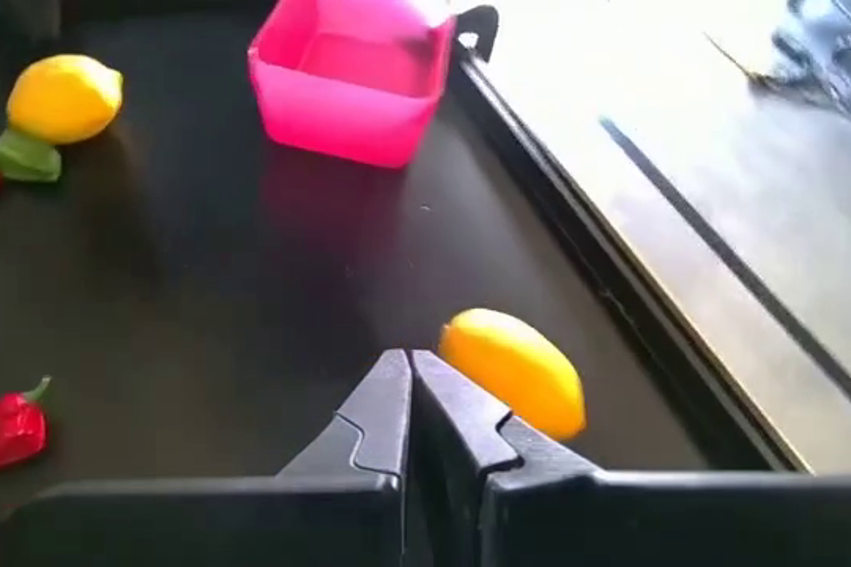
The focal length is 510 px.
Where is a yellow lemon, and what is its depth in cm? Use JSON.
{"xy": [492, 347], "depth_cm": 24.7}
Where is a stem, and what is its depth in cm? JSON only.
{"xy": [33, 394], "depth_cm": 23.1}
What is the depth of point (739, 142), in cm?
195.2
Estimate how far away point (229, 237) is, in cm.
32.4
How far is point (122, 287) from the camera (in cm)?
29.2
